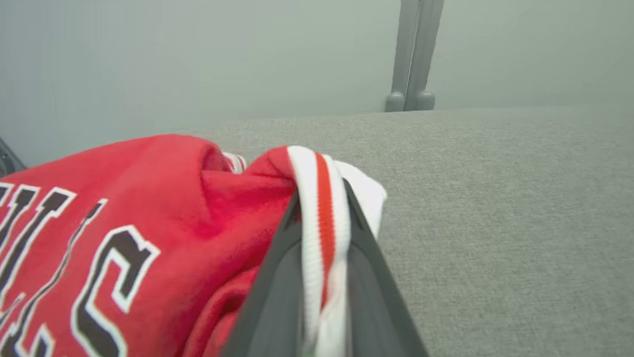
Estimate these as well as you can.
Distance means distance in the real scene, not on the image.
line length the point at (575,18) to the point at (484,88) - 7.2 in
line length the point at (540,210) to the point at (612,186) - 2.8 in
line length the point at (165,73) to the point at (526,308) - 26.5 in
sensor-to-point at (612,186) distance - 8.5 in
